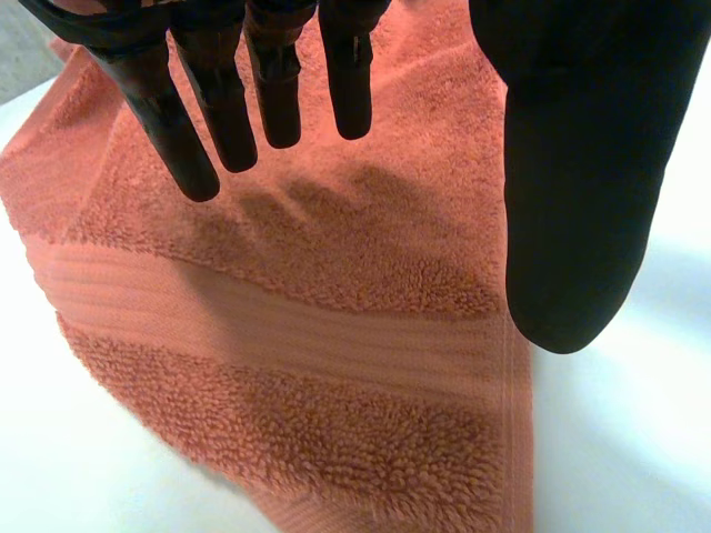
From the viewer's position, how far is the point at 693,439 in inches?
5.92

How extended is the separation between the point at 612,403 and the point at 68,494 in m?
0.239

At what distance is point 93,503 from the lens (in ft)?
0.645

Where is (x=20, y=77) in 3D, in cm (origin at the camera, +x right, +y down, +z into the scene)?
(-48.8, -28.1, 62.8)

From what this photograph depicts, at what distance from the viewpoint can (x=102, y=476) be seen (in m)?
0.203

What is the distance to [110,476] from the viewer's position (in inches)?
7.97

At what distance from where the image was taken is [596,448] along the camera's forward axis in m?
0.155

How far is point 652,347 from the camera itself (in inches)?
6.74

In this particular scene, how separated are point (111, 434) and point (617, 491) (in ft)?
0.724

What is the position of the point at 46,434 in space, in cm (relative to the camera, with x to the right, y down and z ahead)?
(-15.7, 8.3, 21.9)

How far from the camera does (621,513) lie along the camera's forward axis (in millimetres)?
142

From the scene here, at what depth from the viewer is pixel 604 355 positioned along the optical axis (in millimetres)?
173

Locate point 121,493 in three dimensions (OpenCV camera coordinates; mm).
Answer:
(-107, 102, 197)

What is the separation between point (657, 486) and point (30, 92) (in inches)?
32.23

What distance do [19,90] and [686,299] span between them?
82.3 cm

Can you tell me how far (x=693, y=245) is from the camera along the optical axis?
19.0 cm
